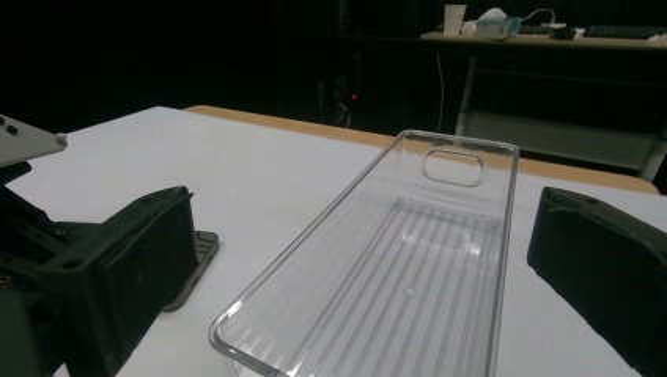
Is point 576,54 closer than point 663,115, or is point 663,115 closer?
point 576,54

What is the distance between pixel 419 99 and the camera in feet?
5.64

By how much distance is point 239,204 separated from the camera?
1.143 ft

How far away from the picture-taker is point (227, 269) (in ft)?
0.88

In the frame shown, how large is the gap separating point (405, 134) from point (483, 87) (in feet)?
4.85

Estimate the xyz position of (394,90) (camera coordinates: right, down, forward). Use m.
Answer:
(0.325, -0.514, 1.770)

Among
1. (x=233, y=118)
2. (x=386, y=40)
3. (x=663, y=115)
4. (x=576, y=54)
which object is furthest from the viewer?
(x=663, y=115)

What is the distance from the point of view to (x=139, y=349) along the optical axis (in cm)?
20.5

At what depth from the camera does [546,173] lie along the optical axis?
43.0 cm

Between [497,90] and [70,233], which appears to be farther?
[497,90]

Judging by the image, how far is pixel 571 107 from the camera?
4.777 ft

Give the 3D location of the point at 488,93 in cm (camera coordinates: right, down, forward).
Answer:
(73.0, -44.6, 158.0)

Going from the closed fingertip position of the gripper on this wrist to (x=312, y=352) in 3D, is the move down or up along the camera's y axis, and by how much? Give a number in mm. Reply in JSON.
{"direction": "down", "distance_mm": 88}

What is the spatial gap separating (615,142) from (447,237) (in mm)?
1561

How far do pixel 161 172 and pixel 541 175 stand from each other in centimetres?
47.2

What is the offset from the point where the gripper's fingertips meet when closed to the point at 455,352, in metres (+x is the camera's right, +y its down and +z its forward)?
(0.064, 0.088, 0.087)

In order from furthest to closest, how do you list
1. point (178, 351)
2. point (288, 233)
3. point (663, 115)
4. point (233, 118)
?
point (663, 115) → point (233, 118) → point (288, 233) → point (178, 351)

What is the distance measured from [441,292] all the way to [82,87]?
1.34 meters

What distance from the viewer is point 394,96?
70.07 inches

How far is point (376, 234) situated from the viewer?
299mm

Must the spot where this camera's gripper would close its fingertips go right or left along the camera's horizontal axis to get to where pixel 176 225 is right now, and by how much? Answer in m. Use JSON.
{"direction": "left", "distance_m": 0.044}

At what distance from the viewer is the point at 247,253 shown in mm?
282

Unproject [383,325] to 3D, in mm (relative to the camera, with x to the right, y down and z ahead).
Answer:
(33, 87, 216)

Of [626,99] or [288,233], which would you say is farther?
[626,99]

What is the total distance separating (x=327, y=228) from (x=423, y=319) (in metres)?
0.09

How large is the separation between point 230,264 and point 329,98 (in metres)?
1.84

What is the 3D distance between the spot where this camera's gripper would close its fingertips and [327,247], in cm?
10.9
